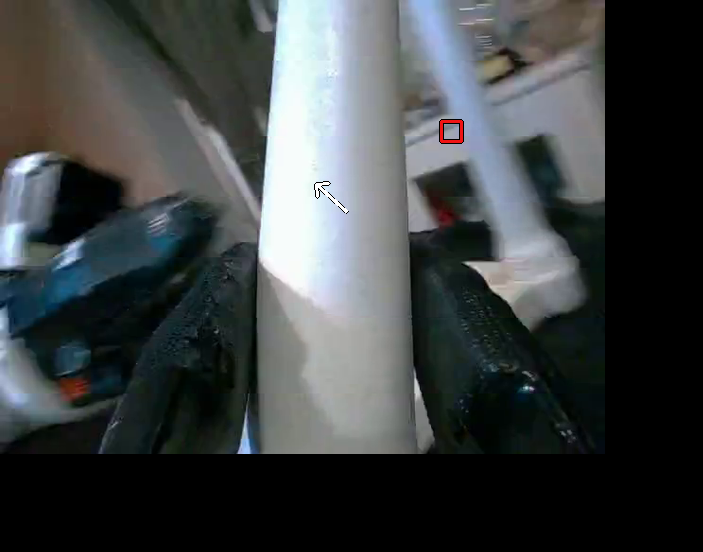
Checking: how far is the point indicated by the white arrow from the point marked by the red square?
64.7 centimeters

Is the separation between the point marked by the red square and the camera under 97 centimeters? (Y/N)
Y

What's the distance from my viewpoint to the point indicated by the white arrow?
8.7 centimeters, roughly.

